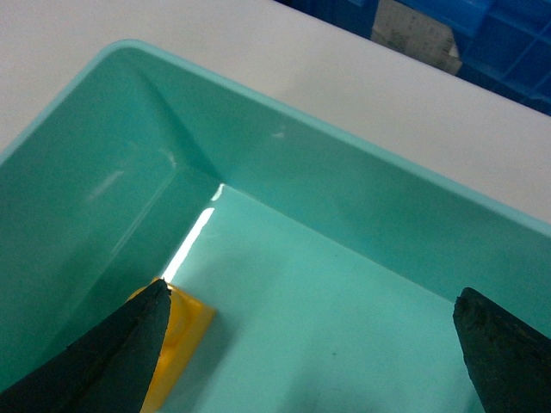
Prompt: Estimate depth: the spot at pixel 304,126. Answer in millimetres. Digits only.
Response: 139

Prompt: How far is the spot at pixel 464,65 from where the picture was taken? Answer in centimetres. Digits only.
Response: 32.5

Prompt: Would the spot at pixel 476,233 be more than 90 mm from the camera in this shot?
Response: Yes

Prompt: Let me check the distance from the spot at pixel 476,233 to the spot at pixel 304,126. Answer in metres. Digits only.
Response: 0.083

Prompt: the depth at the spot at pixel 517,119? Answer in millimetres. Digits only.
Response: 257

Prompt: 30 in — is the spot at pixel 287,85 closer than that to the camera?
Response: Yes

